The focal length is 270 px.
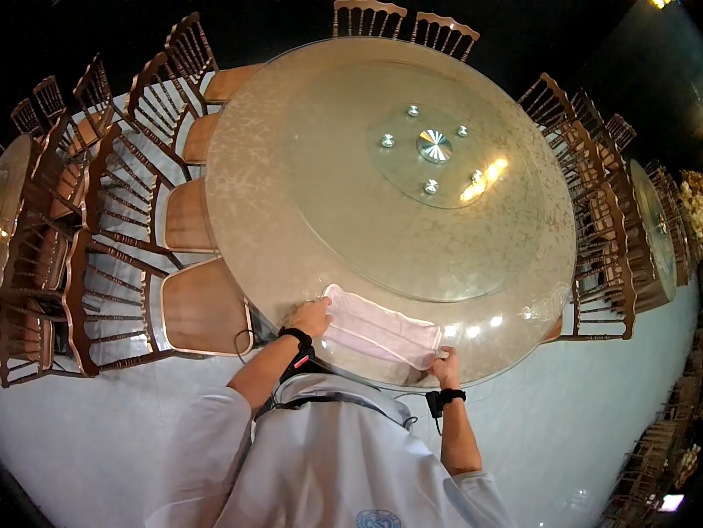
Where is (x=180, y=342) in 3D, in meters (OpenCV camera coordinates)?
(-0.641, 0.300, 0.845)

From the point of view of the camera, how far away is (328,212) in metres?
0.762

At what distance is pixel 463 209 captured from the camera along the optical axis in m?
0.853

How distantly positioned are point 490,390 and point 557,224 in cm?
120.4

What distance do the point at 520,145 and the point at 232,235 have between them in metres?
1.310

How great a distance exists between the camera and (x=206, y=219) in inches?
27.23

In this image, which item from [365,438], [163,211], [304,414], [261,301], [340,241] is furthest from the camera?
[163,211]

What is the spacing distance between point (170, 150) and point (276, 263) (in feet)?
2.804

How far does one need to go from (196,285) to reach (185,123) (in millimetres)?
1432

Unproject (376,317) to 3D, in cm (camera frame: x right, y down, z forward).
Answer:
(6.5, 14.0, 69.4)

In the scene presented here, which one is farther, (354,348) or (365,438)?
(354,348)

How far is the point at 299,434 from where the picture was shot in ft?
1.054

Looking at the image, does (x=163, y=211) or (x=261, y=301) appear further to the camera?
(x=163, y=211)

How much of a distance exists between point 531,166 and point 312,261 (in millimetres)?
1111

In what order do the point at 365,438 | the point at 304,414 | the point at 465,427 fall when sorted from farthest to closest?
the point at 465,427 > the point at 304,414 > the point at 365,438

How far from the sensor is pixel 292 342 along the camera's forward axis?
1.560 ft

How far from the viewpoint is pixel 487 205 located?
88.6 centimetres

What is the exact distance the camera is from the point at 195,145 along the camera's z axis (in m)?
1.093

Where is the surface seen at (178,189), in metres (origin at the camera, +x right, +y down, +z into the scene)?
(-0.776, -0.322, 0.997)

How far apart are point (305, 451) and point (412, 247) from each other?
0.613 m

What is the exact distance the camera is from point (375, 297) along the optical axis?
0.713m

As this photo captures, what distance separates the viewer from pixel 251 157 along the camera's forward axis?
2.513 ft

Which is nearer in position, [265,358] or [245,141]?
[265,358]
